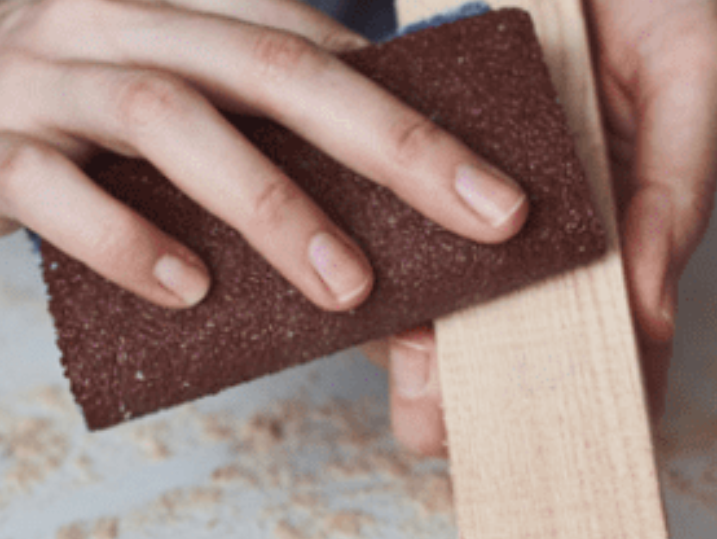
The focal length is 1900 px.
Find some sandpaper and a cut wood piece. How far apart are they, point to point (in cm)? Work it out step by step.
Sandpaper: pixel (389, 234), depth ≈ 39.8 cm
Cut wood piece: pixel (552, 374), depth ≈ 40.0 cm
Gap across the image ≈ 4.5 cm
Depth gap = 40.0 - 39.8 = 0.2 cm
Straight-line distance = sqrt(gap across the image^2 + depth gap^2) = sqrt(4.5^2 + 0.2^2) = 4.5 cm
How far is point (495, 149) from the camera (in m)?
0.398
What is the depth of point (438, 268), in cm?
39.6
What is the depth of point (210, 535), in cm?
44.2
